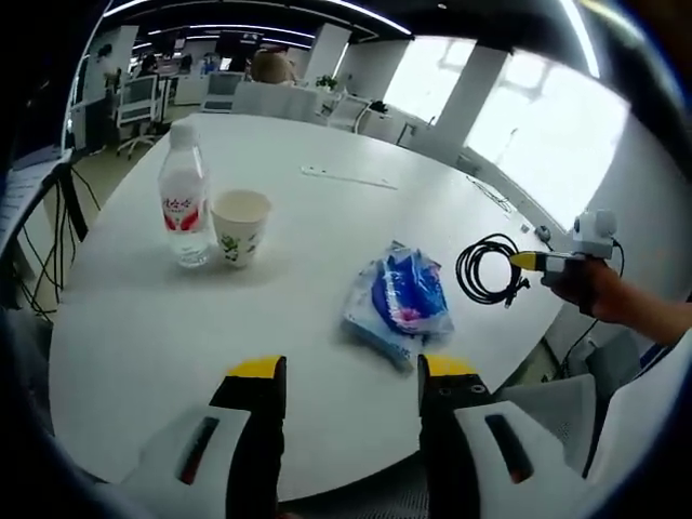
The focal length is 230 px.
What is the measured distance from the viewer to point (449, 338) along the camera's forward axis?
12.09 inches

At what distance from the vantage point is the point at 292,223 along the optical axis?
0.370 meters

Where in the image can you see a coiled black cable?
(484, 270)

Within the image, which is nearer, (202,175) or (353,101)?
(202,175)

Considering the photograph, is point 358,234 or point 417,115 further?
point 417,115

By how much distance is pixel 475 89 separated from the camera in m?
2.144

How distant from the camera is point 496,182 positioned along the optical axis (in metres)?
2.238

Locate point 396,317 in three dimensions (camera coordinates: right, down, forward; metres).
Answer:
(0.054, 0.075, 0.278)

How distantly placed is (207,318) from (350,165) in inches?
23.50

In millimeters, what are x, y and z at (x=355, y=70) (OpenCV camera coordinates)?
(50, -4925, 4510)

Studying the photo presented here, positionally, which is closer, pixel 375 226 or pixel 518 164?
pixel 375 226

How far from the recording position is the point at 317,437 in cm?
16.2

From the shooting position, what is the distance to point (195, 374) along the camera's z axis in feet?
0.519

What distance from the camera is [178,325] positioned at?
7.19 inches

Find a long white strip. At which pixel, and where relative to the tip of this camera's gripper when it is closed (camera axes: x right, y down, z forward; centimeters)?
(349,177), offset (-0.7, -26.7, 46.7)

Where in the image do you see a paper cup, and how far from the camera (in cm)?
[238, 224], 21.8 cm

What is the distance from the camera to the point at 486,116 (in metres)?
2.185

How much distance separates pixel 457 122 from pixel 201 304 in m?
3.434

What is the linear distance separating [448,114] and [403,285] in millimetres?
3410

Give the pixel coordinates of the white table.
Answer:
(140,324)

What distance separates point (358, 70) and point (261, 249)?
6.295m

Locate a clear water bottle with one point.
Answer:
[183, 196]
